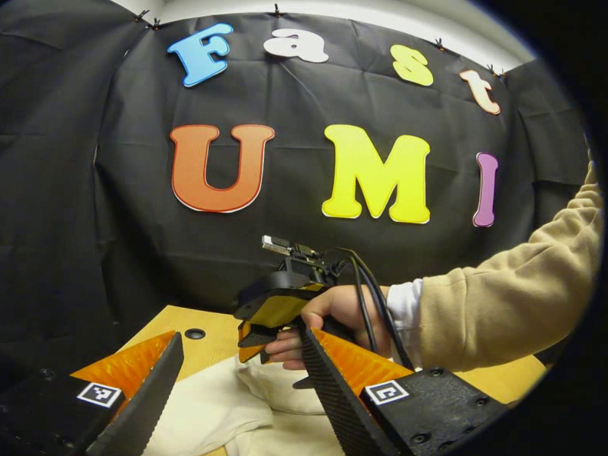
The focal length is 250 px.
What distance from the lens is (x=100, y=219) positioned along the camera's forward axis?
0.566 meters

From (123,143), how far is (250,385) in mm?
799

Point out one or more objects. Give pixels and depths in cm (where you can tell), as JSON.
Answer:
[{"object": "wooden tabletop", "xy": [209, 319], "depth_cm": 60.8}, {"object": "cream garment", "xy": [217, 419]}]

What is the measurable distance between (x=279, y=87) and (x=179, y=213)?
53.2 centimetres

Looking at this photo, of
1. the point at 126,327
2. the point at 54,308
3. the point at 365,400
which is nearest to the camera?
the point at 365,400

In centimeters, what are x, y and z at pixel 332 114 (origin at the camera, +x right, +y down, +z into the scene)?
(10.0, -36.8, 63.9)

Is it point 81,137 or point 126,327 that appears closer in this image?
point 81,137

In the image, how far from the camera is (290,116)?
64.1 centimetres

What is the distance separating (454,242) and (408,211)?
22.7 cm

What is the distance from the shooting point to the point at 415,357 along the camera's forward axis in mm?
182

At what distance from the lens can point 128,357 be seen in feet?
0.270

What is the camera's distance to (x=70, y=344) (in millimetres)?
432

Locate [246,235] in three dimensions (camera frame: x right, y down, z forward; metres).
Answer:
(-0.153, 0.022, 0.647)

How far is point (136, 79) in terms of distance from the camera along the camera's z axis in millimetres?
550

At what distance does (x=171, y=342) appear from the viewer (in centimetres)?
11.0

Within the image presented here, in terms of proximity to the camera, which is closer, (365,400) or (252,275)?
(365,400)

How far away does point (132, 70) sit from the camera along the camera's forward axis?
0.539 metres

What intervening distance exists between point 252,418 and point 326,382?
0.291 m
